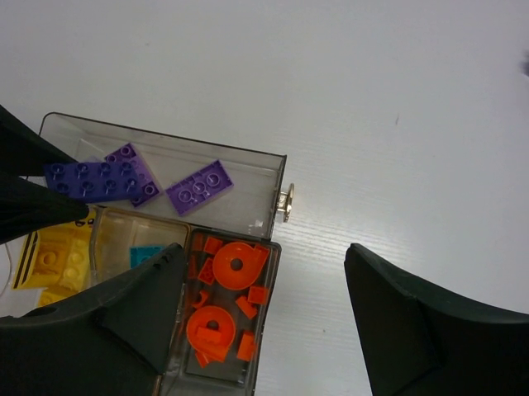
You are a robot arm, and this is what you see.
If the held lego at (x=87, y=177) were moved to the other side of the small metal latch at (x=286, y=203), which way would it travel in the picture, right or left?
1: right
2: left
1
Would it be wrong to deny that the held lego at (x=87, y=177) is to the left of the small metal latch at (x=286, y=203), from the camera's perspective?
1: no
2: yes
2
